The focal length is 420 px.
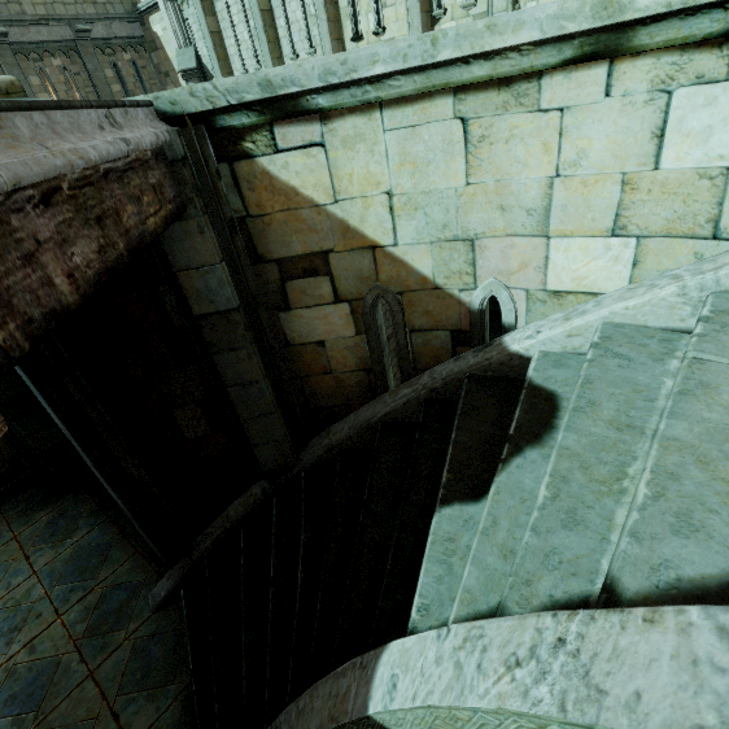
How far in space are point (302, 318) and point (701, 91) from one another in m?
3.02

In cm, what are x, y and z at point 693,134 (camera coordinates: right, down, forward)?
(179, -126, 223)

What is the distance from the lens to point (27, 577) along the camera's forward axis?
5.29 m

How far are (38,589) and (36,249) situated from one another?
224 inches

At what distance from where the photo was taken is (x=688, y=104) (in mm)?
2173

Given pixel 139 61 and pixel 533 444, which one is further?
pixel 139 61

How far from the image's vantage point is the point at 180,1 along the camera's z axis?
17847mm

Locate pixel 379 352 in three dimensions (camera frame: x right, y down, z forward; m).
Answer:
(0.14, -0.12, 3.95)

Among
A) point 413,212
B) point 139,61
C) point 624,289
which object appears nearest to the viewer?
point 624,289

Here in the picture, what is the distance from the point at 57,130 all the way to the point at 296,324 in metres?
2.33

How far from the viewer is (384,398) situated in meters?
3.91

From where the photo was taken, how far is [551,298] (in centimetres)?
313

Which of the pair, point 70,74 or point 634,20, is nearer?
point 634,20

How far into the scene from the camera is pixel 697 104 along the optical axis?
2.16m

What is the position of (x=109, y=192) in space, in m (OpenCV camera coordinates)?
(-1.15, -0.78, 1.87)

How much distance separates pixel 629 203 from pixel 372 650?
2.87m

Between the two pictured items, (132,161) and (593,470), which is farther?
(132,161)

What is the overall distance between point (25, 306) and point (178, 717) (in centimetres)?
423

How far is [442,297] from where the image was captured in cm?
349

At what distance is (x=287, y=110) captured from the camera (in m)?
2.82

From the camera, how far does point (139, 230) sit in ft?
6.83

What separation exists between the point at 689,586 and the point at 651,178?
2321 mm

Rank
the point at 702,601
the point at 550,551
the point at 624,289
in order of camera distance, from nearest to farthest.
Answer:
the point at 702,601, the point at 550,551, the point at 624,289
